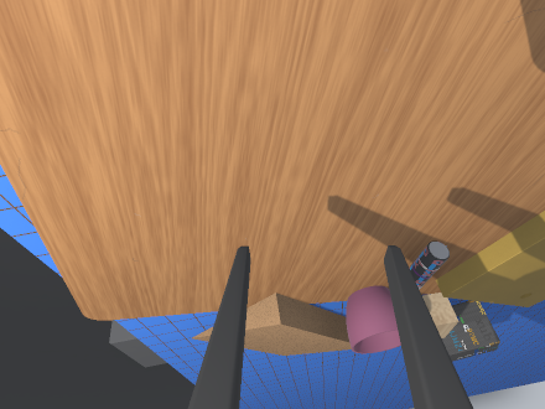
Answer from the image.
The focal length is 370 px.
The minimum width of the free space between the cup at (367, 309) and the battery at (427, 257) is 0.3 inches.
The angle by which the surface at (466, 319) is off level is 90 degrees.
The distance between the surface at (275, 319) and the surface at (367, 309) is 2.6 inches.
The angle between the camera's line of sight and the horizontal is 38 degrees.
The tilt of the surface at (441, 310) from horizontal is 90 degrees.
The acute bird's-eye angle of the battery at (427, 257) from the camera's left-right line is 82 degrees.
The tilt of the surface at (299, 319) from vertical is 0 degrees.
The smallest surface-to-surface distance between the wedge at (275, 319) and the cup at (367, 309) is 0.5 inches.
